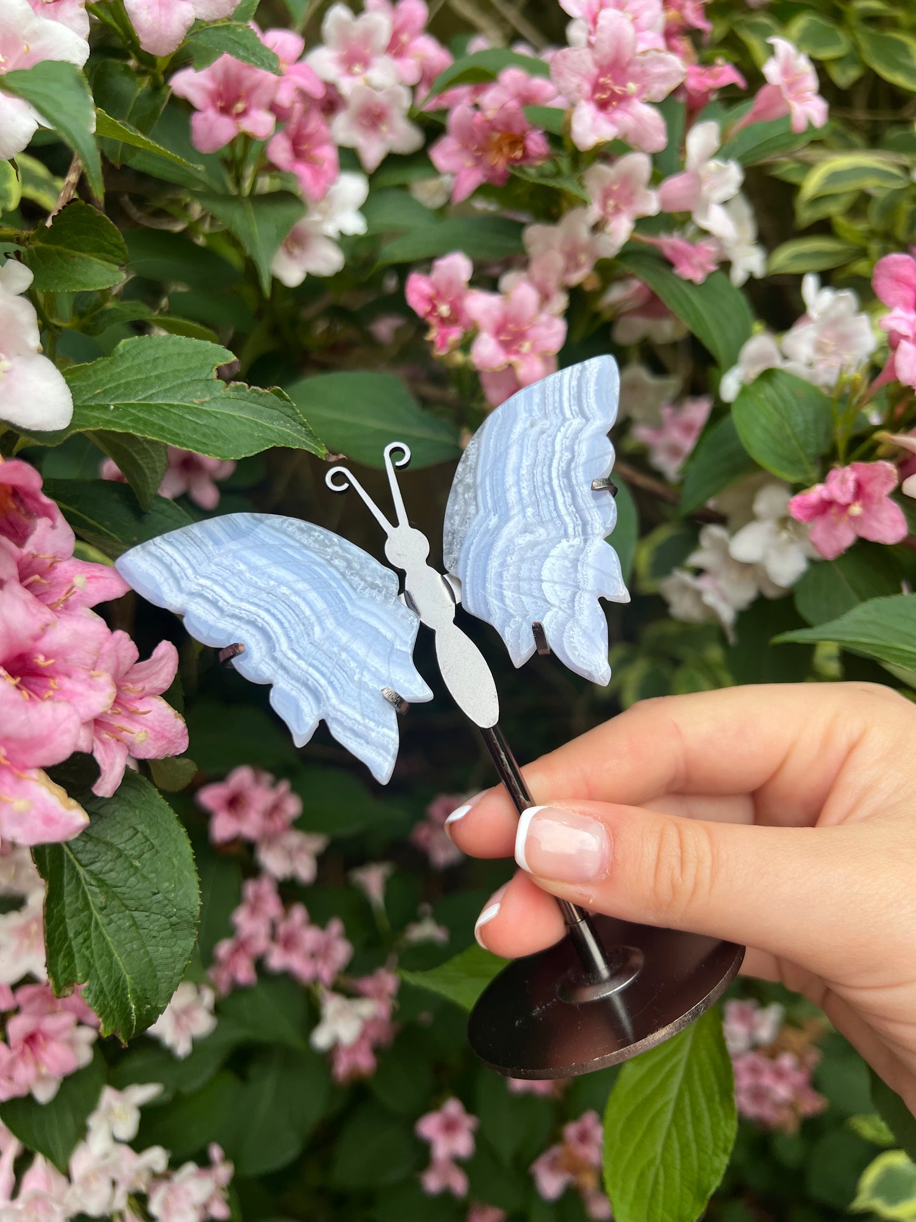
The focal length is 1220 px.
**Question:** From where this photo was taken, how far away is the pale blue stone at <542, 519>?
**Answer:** Approximately 20.6 cm.

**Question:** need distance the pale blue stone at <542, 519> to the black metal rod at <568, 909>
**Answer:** Approximately 7.7 cm.

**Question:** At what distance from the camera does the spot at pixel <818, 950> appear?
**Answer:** Approximately 21.8 cm.

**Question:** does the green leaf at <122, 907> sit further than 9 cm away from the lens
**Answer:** Yes.

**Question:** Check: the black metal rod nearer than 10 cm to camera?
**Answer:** No.

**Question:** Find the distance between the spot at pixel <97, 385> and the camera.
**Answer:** Approximately 20.5 cm.

